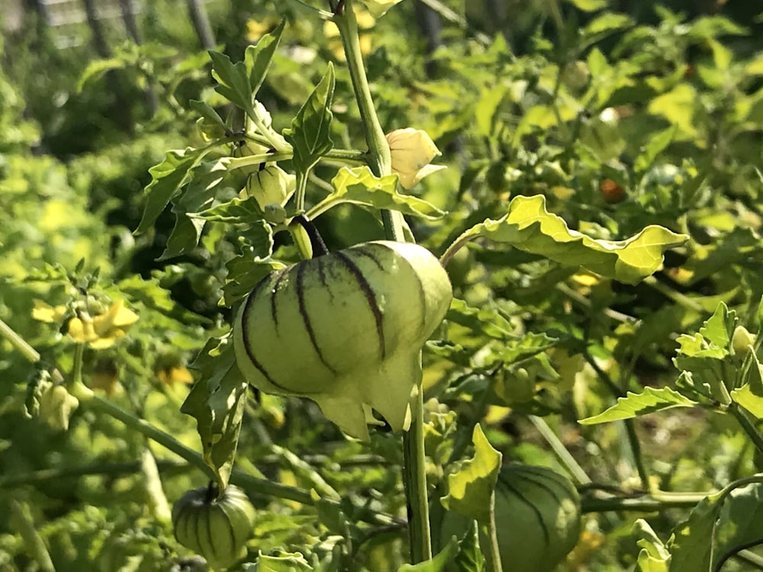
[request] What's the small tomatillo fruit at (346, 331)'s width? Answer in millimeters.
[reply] About 43 mm
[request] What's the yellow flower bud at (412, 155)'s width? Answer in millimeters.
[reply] About 12 mm
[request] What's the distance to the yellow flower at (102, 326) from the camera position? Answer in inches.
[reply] About 14.8 in
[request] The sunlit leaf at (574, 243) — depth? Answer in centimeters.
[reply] About 25.4 cm
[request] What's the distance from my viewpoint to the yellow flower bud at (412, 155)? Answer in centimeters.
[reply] About 28.3 cm
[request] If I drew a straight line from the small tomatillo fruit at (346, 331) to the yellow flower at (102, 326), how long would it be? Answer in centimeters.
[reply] About 15.8 cm
